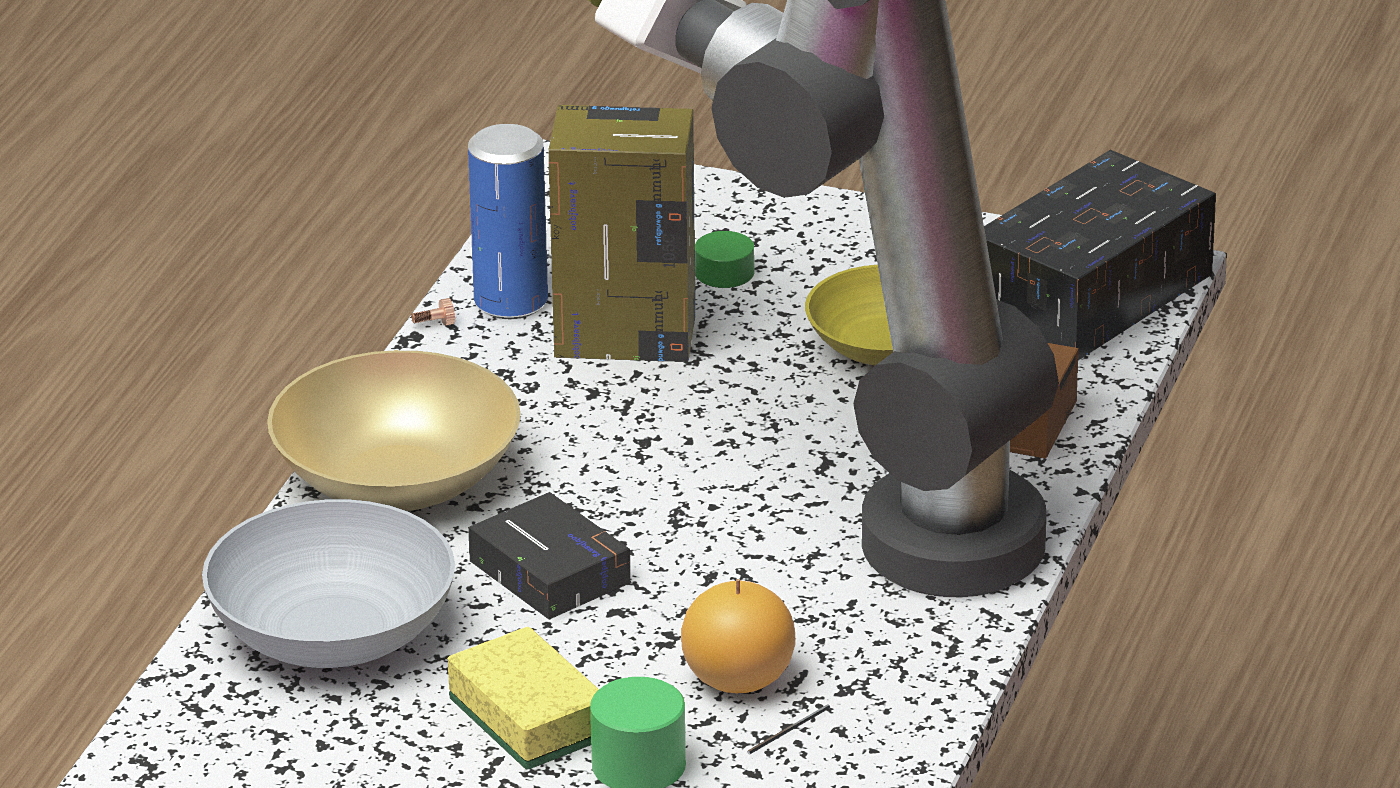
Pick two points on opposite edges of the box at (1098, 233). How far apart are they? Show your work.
Actual size ≈ 11.7 cm
Opposite edges: (1063, 179), (1149, 313)
Size in the image = √((1149 − 1063)² + (313 − 179)²) = 159 px
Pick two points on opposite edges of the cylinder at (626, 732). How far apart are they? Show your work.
Actual size ≈ 5.7 cm
Opposite edges: (591, 733), (684, 731)
Size in the image = √((684 − 591)² + (733 − 731)²) = 93 px
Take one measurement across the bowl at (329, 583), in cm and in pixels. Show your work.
Actual size ≈ 16.0 cm
Opposite edges: (203, 583), (451, 583)
Size in the image = 451 − 203 = 248 px
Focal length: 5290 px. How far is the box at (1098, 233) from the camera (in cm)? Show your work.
Distance from the camera = focal length × actual size ÷ size in the image = 5290 × 11.7 ÷ 159 = 389.3 cm
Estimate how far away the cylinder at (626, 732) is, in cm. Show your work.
Distance from the camera = focal length × actual size ÷ size in the image = 5290 × 5.7 ÷ 93 = 324.2 cm
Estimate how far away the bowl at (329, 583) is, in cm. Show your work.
Distance from the camera = focal length × actual size ÷ size in the image = 5290 × 16.0 ÷ 248 = 341.3 cm
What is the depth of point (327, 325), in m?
5.044
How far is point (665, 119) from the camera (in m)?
3.656
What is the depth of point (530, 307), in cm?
375.2
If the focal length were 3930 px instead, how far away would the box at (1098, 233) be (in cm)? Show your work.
Distance from the camera = focal length × actual size ÷ size in the image = 3930 × 11.7 ÷ 159 = 289.2 cm
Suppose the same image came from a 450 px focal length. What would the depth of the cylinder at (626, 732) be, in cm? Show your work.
Distance from the camera = focal length × actual size ÷ size in the image = 450 × 5.7 ÷ 93 = 27.6 cm
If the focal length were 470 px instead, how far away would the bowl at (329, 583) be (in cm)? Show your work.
Distance from the camera = focal length × actual size ÷ size in the image = 470 × 16.0 ÷ 248 = 30.3 cm
